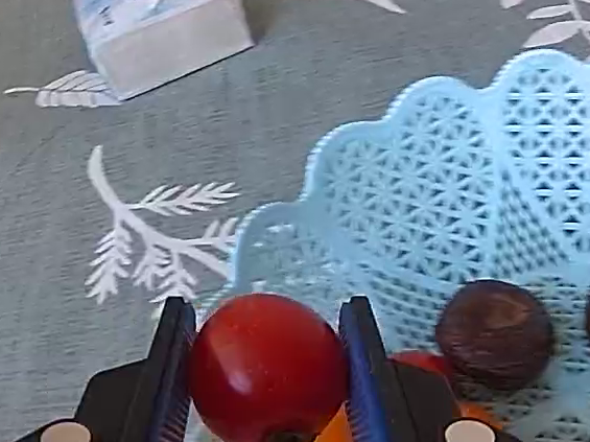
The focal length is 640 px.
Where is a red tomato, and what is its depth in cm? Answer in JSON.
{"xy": [265, 375], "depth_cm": 10.4}
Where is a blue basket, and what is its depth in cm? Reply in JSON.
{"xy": [556, 172], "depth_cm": 22.2}
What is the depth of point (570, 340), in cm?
19.1
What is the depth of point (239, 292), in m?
0.20
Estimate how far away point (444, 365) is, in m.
0.18
